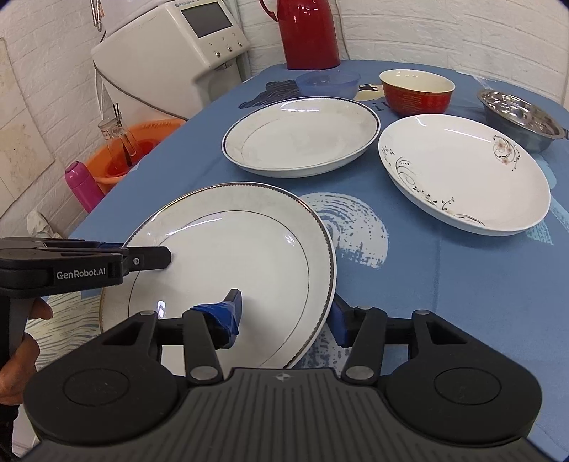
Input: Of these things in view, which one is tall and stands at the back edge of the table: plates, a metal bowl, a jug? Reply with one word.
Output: Jug
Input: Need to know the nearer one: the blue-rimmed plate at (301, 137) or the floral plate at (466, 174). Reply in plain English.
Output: Comparing the blue-rimmed plate at (301, 137) and the floral plate at (466, 174), the smaller distance from the camera belongs to the floral plate.
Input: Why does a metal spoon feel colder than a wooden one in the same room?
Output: Metal conducts heat away from your hand faster than wood does.
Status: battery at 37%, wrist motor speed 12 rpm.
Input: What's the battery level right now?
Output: The battery is at 37%.
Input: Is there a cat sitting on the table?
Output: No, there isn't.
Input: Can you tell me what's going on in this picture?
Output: A black gripper reaches over a blue table set with pale plates and bowls, with a white brick wall behind it.
